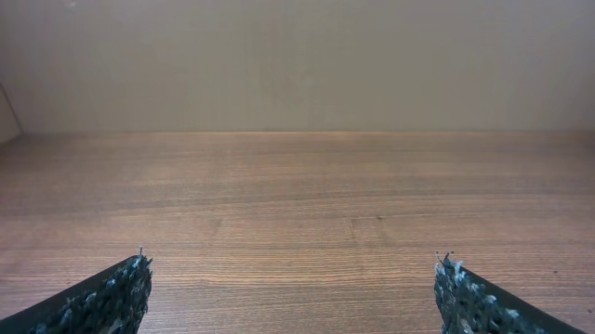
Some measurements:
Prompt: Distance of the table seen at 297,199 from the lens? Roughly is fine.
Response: It's 42 cm away.

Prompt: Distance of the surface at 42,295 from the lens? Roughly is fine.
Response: It's 28 cm away.

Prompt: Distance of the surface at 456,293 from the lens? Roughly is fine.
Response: It's 8 cm away.

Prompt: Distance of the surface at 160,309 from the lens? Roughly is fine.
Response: It's 27 cm away.

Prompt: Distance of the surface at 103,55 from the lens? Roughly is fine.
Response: It's 55 cm away.

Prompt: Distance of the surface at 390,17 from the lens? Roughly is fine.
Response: It's 53 cm away.

